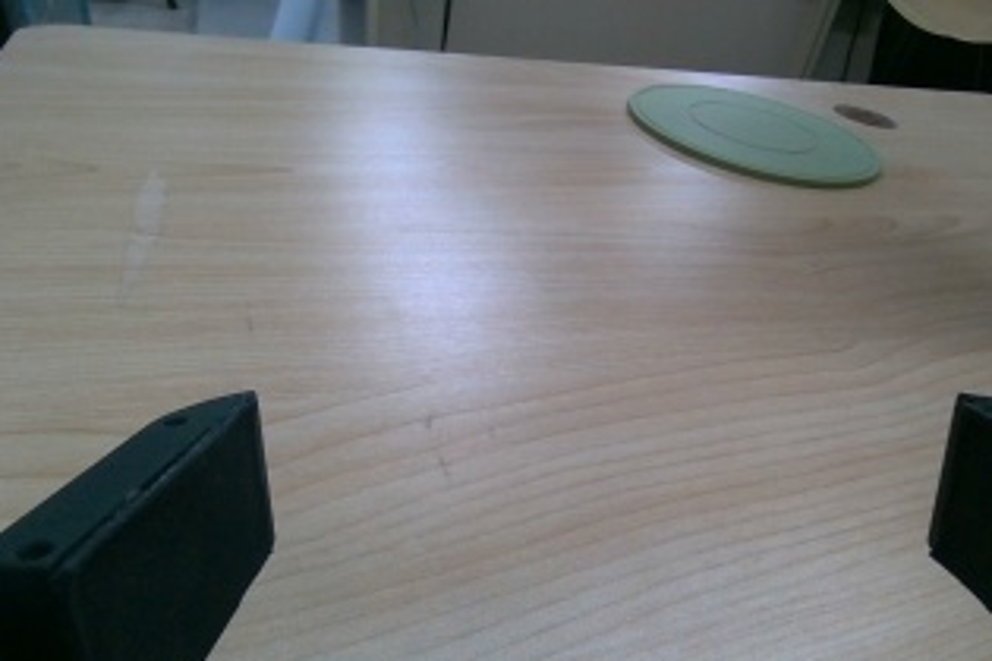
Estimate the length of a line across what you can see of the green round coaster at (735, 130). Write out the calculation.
Actual size: about 15.6 cm
Opposite edges: (628, 104), (878, 167)
Apparent size = sqrt((878 - 628)^2 + (167 - 104)^2) = 258 px
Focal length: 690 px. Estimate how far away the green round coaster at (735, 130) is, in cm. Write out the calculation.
Depth = focal length * actual size / apparent size = 690 * 15.6 / 258 = 41.7 cm
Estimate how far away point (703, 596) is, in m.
0.16
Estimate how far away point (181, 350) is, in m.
0.19
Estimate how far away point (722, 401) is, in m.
0.21
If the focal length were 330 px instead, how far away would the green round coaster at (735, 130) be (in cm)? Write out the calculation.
Depth = focal length * actual size / apparent size = 330 * 15.6 / 258 = 20.0 cm
